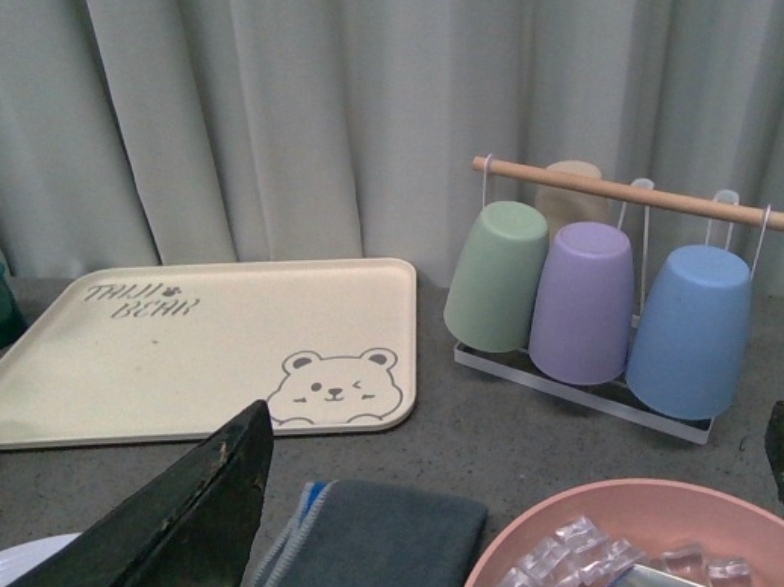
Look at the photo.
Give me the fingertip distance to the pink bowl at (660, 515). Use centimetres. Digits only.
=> 26.2
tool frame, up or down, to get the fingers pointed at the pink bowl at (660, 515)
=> down
